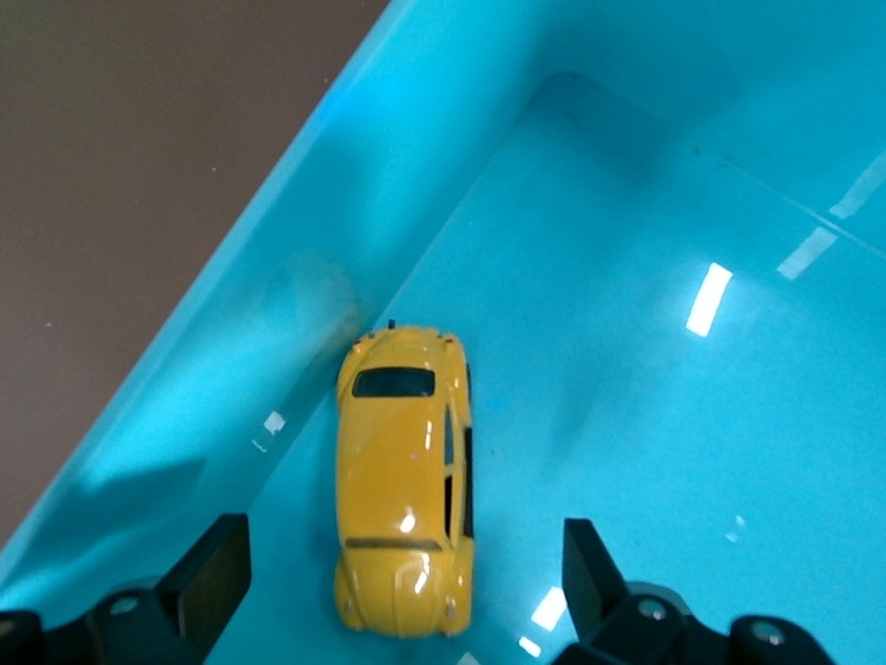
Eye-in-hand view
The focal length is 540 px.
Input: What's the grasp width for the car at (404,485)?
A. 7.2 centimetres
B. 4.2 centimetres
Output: B.
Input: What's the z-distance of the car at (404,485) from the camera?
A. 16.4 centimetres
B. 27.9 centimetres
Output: A.
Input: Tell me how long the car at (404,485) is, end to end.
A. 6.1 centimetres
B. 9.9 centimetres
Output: B.
